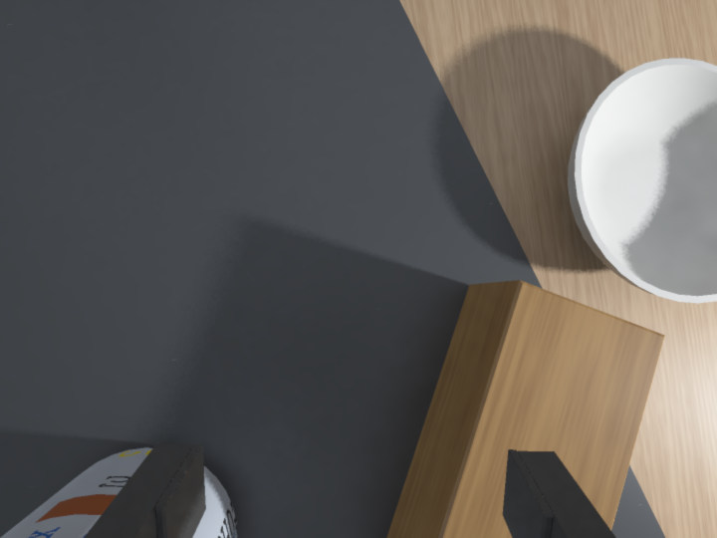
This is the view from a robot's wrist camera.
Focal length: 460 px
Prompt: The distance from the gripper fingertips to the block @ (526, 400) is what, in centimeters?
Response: 7.9 centimeters.

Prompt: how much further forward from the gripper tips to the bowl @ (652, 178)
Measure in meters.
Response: 0.134 meters.

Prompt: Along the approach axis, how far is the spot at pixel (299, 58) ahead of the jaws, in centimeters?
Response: 12.7 centimeters.

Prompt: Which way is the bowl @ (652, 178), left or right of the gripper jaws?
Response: Right.

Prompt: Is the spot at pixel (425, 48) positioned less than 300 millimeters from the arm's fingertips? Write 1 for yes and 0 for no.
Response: 1

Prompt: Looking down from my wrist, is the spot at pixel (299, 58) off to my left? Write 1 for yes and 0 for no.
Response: 1

